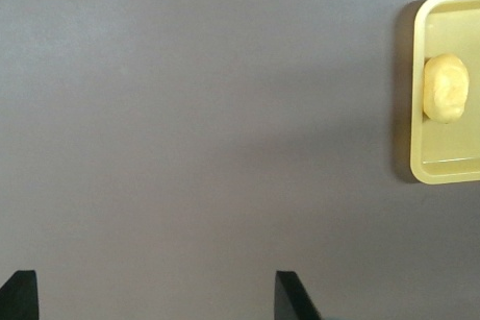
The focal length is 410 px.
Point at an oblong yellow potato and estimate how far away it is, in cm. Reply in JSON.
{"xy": [446, 73], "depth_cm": 52.1}
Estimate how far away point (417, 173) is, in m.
0.573
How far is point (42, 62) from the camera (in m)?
0.567
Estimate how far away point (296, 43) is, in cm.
55.5
